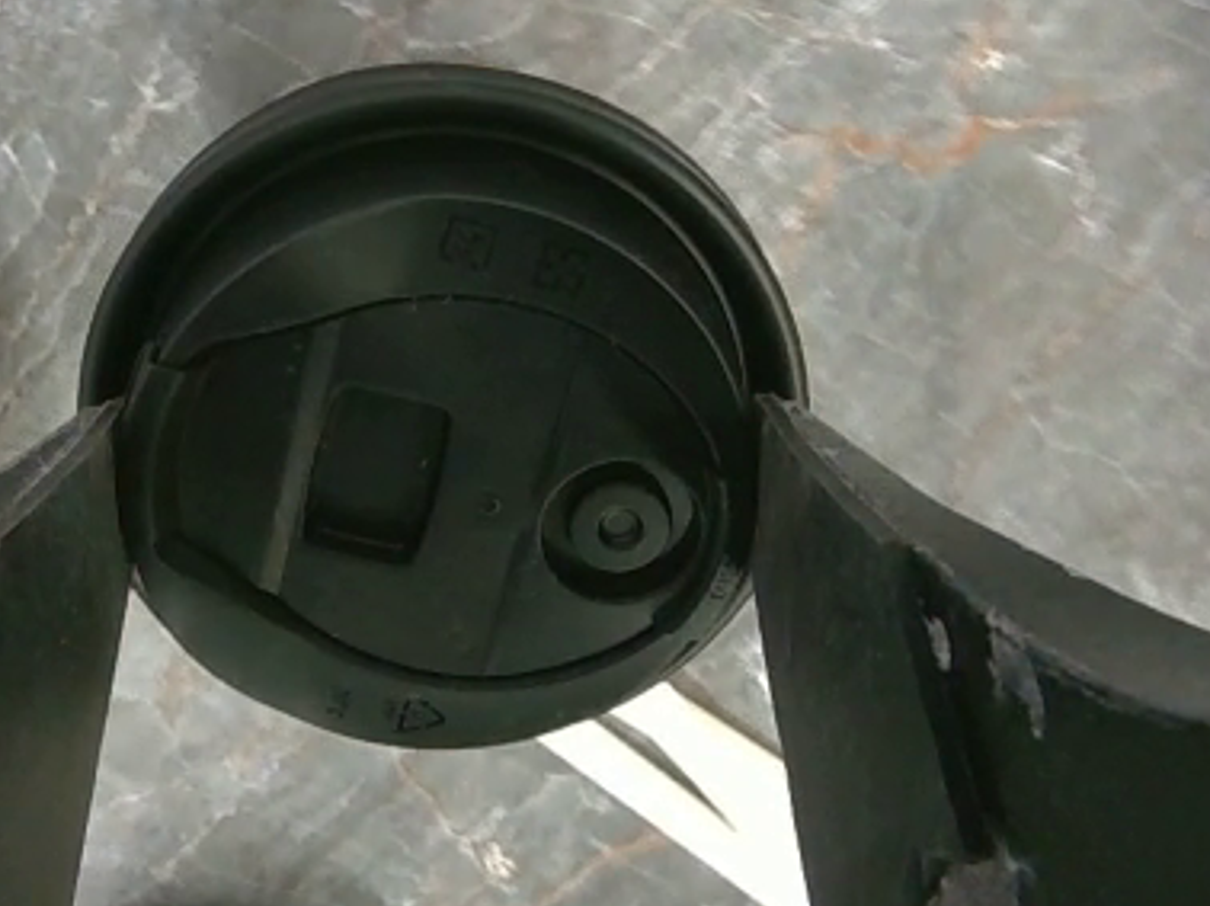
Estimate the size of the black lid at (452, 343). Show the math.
True span ≈ 8.3 cm
Opposite edges: (340, 731), (530, 76)
Apparent span = √((530 - 340)² + (731 - 76)²) = 682 px
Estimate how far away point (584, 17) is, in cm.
23.3
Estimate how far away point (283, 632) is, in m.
0.148
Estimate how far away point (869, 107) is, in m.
0.241
